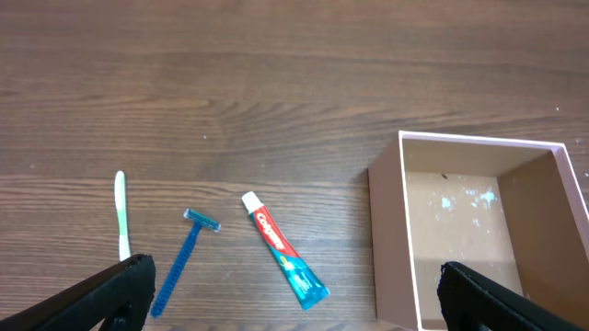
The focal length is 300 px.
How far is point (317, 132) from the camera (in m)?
0.41
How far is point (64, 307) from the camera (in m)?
0.06
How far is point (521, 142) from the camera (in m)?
0.31
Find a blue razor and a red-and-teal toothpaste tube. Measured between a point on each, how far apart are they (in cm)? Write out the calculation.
Blue razor: pixel (201, 221), depth ≈ 33.7 cm
Red-and-teal toothpaste tube: pixel (311, 291), depth ≈ 32.6 cm
Offset across the image ≈ 14.5 cm
Depth offset = 33.7 - 32.6 = 1.1 cm
Straight-line distance = √(offset across the image² + depth offset²) = √(14.5² + 1.1²) = 14.5 cm
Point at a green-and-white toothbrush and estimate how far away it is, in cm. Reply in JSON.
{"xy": [120, 179], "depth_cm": 35.7}
